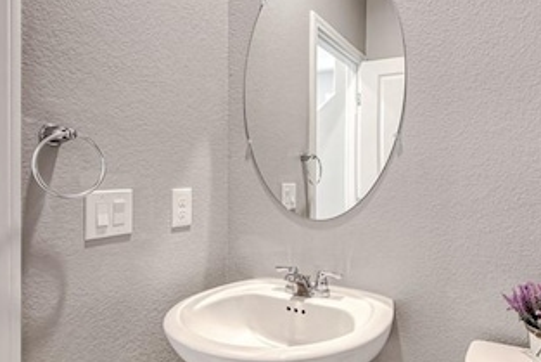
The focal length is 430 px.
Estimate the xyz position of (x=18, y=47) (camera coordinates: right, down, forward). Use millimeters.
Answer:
(-534, -291, 1057)

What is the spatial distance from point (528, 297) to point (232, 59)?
1238mm

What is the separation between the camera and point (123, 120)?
1.30 meters

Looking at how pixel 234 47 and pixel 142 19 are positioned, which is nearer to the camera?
pixel 142 19

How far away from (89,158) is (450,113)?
0.98 m

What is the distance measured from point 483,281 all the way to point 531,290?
0.55 feet

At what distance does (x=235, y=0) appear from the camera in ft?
5.32

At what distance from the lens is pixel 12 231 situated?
1.06 m

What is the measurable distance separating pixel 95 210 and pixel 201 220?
0.39 m

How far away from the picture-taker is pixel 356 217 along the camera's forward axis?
1336 millimetres

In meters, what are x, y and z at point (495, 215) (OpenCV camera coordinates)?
(0.61, 0.09, 1.09)

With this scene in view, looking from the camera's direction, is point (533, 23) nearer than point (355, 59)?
Yes

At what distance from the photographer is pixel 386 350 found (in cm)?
128

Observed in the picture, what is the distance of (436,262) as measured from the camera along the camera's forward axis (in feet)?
3.89

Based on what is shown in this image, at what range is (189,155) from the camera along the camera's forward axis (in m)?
1.50

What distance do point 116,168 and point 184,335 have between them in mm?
497

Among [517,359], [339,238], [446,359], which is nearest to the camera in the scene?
[517,359]

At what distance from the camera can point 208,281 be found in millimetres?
1578

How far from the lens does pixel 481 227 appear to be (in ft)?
3.63

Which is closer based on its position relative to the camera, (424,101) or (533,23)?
(533,23)

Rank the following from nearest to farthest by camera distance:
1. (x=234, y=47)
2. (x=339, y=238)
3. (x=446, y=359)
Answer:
1. (x=446, y=359)
2. (x=339, y=238)
3. (x=234, y=47)

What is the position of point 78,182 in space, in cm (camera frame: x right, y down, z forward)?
(-47, 0, 120)

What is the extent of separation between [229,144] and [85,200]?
56 centimetres
